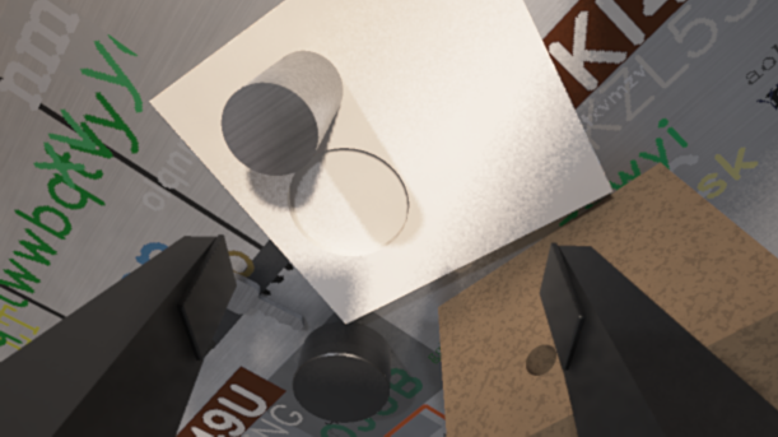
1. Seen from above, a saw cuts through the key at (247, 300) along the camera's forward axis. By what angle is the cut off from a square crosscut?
33°.
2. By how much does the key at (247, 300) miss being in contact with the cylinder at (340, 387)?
0.6 cm.
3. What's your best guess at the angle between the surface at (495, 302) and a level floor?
90°.
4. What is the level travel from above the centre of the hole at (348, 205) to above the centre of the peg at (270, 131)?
4.9 cm.
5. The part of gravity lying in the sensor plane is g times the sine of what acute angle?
29°.
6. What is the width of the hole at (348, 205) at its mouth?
4.9 cm.
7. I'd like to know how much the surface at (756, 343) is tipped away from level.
0°.
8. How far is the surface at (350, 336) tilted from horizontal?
90°.
